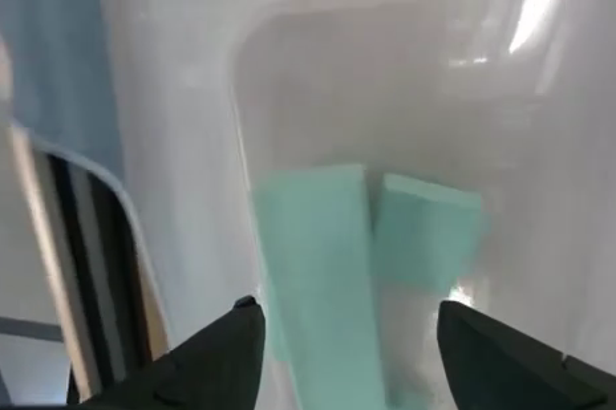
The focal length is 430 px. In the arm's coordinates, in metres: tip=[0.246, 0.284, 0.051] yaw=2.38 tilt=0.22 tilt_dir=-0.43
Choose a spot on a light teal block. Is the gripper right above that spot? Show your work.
Light teal block: at (430, 223)
Going straight down, the gripper lands at: (365, 269)
Error right in the image ~ 0.019 m
Error up in the image ~ 0.013 m
Image right, in the arm's axes = (cos(yaw), sin(yaw)) = (cos(2.38), sin(2.38)) = (-0.724, 0.690)
Image up, in the arm's axes = (-sin(yaw), cos(yaw)) = (-0.690, -0.724)
Move = error right * image right + error up * image up = 0.019 * (-0.724, 0.690) + 0.013 * (-0.690, -0.724) = (-0.023, 0.004) m
Goal = tip + move = (0.246, 0.284) + (-0.023, 0.004) = (0.223, 0.288) m
Distance to move = sqrt((-0.023)**2 + 0.004**2) = 0.023 m
Lined up (within 0.02 m)? 0.023 >= 0.02, so no
